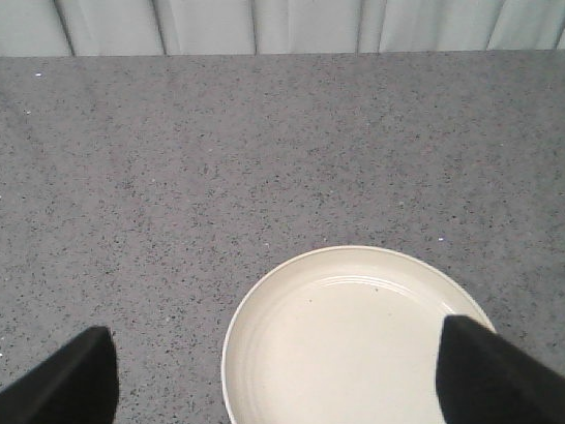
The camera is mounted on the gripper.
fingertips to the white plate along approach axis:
8.7 in
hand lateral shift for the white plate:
Right 1.8 in
